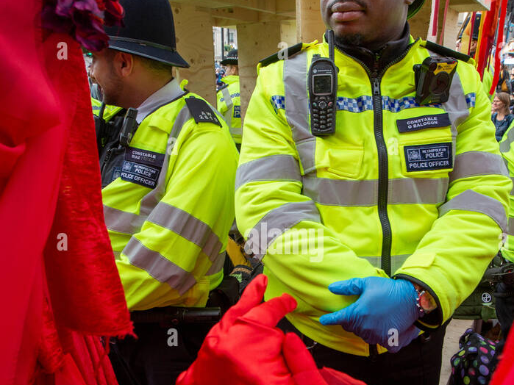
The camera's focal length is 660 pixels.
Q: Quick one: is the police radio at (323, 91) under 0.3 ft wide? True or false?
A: True.
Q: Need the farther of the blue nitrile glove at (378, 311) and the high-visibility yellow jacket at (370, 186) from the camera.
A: The high-visibility yellow jacket.
